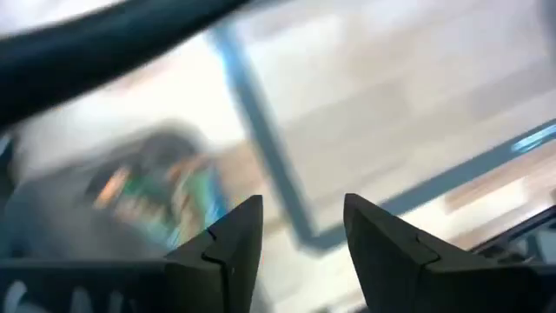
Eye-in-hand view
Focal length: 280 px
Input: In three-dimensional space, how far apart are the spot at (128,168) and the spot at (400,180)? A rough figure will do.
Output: It's about 30 cm.
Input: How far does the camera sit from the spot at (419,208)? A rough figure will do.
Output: 33 cm.
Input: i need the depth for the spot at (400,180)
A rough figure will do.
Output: Close to 33 cm.
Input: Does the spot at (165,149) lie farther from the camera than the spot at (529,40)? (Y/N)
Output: N
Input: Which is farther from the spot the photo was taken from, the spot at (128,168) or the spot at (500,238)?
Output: I think the spot at (500,238).
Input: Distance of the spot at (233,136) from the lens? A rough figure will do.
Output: 30 cm.
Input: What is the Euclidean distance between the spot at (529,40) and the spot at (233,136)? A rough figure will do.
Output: About 38 cm apart.
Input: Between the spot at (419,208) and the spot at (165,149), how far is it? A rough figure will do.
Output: That's roughly 29 cm.
